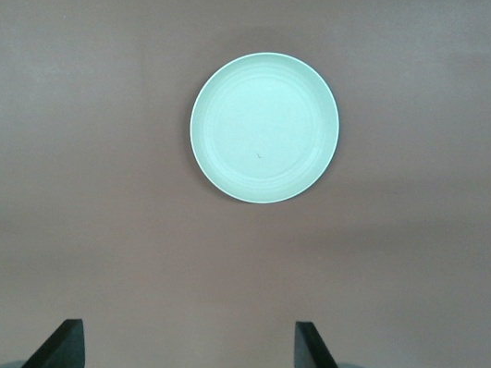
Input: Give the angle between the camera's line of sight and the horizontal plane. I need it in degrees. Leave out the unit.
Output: 78
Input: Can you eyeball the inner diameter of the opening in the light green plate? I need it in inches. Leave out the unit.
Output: 8.3
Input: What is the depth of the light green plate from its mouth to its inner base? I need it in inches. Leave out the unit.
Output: 0.8
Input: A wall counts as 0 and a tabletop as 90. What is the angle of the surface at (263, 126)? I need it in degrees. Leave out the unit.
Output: 88
